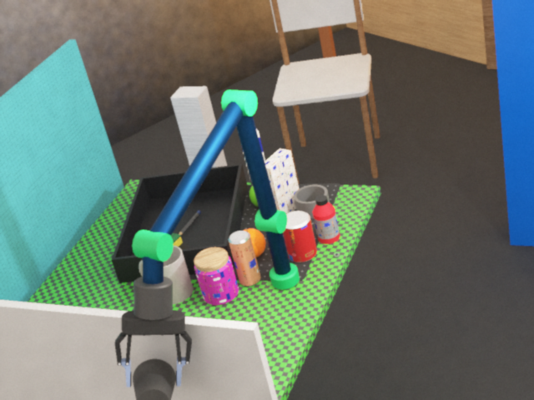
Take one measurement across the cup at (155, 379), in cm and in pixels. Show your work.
Physical size ≈ 8.3 cm
Endpoints: (133, 379), (175, 379)
Apparent size = 175 − 133 = 42 px
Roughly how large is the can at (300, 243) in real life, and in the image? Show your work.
Physical size ≈ 12.5 cm
Endpoints: (293, 212), (304, 262)
Apparent size = √((304 − 293)² + (262 − 212)²) = 51 px
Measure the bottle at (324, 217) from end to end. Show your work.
Physical size ≈ 12.8 cm
Endpoints: (320, 195), (330, 243)
Apparent size = √((330 − 320)² + (243 − 195)²) = 49 px
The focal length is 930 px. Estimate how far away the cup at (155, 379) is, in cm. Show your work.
Depth = focal length × physical size / apparent size = 930 × 8.3 / 42 = 183.8 cm
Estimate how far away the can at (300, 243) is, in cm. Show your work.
Depth = focal length × physical size / apparent size = 930 × 12.5 / 51 = 227.9 cm
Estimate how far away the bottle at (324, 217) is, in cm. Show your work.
Depth = focal length × physical size / apparent size = 930 × 12.8 / 49 = 242.9 cm
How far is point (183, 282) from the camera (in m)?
2.233
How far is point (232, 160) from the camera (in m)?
4.776
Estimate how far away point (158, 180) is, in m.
2.655
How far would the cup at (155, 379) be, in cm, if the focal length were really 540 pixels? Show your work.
Depth = focal length × physical size / apparent size = 540 × 8.3 / 42 = 106.7 cm
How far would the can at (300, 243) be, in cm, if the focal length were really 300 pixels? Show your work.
Depth = focal length × physical size / apparent size = 300 × 12.5 / 51 = 73.5 cm
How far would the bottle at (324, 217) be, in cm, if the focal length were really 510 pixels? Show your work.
Depth = focal length × physical size / apparent size = 510 × 12.8 / 49 = 133.2 cm
